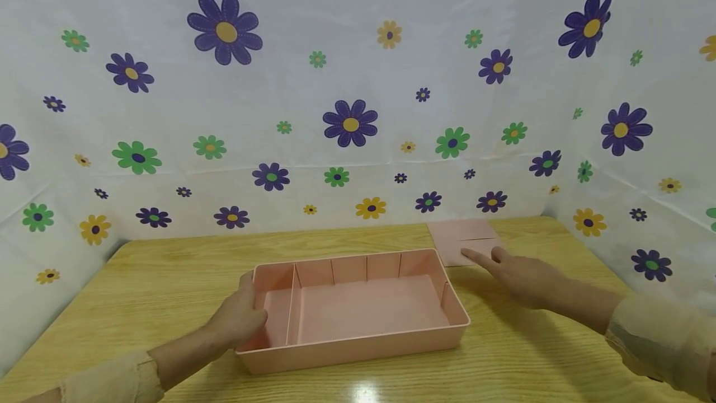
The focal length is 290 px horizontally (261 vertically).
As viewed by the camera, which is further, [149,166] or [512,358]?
[149,166]

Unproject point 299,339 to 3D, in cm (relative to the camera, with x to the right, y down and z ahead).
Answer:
(-10.8, 23.6, 43.9)

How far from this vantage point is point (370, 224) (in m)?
0.670

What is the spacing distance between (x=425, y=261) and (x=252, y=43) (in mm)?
482

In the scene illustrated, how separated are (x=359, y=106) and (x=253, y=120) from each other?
0.618ft

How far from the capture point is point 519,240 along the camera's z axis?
0.639m

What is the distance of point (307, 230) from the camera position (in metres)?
0.656

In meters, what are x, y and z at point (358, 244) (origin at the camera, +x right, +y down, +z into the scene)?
(-0.026, 0.104, 0.627)

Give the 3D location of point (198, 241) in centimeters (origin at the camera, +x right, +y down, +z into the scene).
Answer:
(-38.0, 9.8, 63.3)

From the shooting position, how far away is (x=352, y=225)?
0.661 metres

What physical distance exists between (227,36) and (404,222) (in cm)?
50.6

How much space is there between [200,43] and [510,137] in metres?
0.569

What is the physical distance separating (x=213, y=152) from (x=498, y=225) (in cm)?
63.3

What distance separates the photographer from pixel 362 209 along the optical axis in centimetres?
64.4

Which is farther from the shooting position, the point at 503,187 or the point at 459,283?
the point at 503,187

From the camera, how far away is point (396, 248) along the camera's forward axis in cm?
61.7

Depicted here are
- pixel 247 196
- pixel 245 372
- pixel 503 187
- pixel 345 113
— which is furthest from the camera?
pixel 503 187

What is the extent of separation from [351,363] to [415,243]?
29.3cm

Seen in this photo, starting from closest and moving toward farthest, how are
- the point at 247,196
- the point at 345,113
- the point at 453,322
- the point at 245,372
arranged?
the point at 245,372 → the point at 453,322 → the point at 345,113 → the point at 247,196

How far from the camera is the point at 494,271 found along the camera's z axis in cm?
44.9

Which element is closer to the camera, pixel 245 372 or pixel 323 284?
pixel 245 372

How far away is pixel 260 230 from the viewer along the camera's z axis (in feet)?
2.123

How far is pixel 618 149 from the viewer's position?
50.5cm
